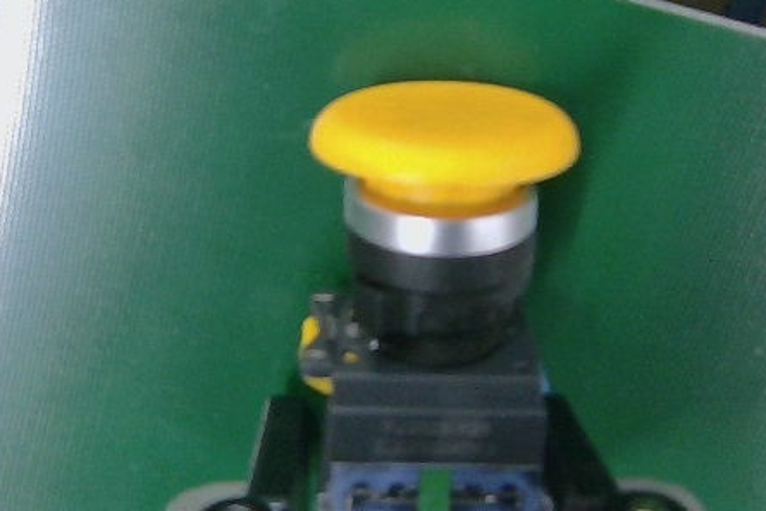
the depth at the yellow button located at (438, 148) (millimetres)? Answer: Approximately 117 mm.
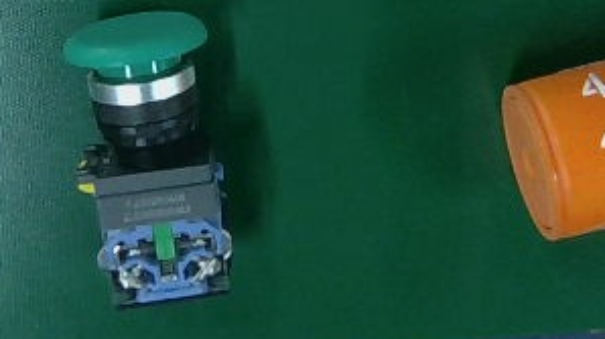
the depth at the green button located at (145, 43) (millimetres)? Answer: Approximately 255 mm.
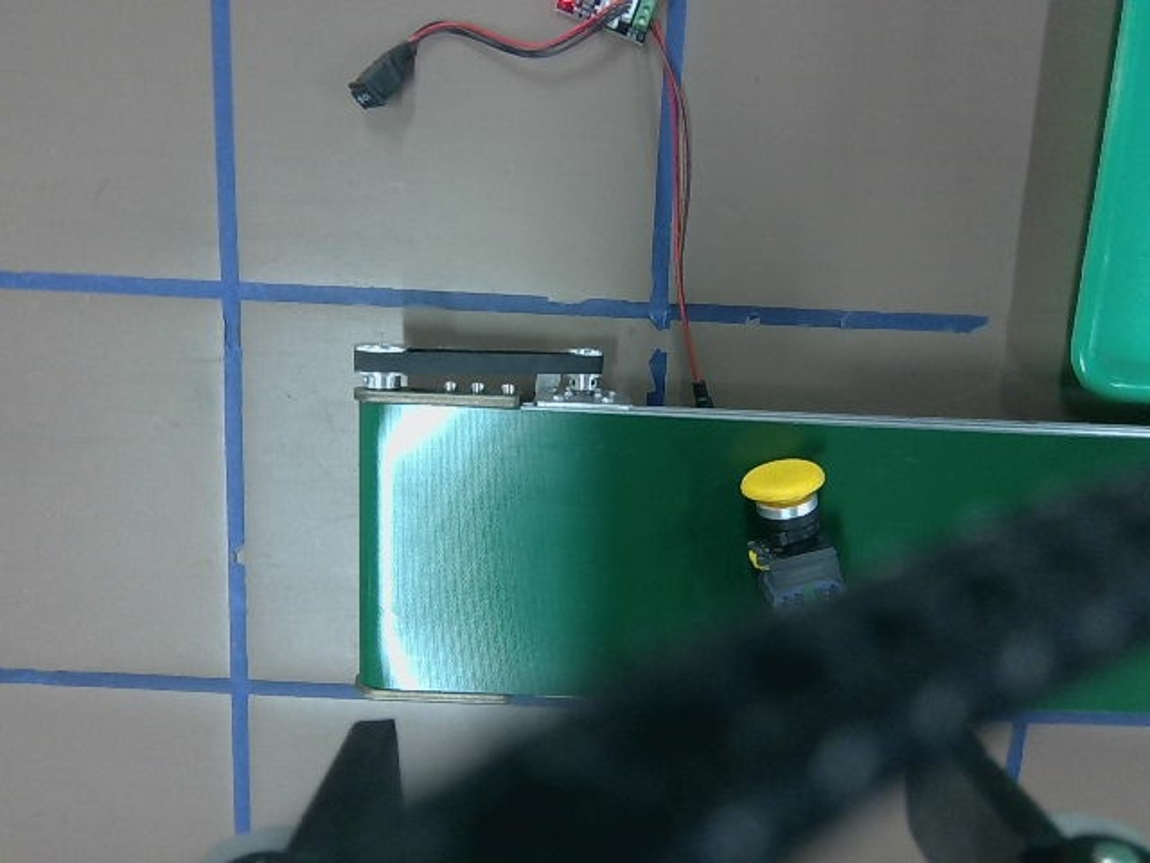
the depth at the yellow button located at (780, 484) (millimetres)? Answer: Approximately 402 mm.
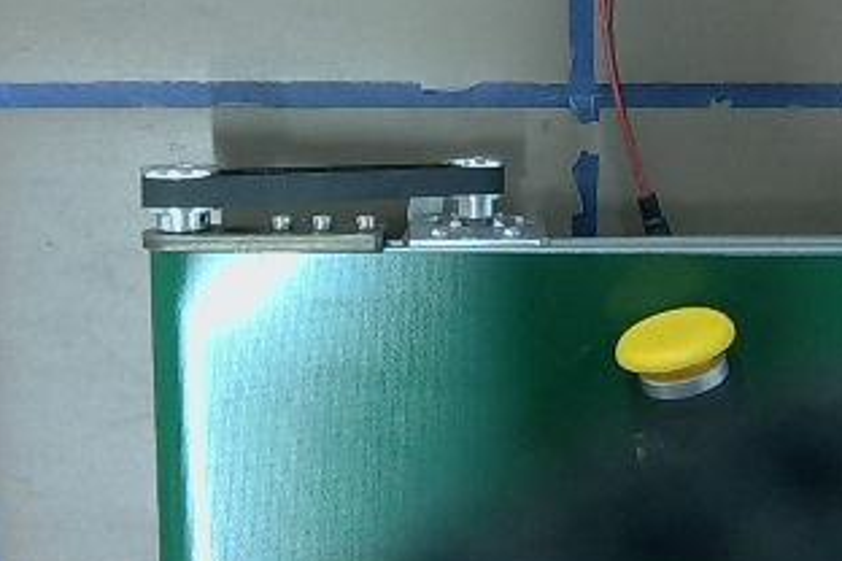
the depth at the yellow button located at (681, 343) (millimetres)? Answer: Approximately 414 mm.
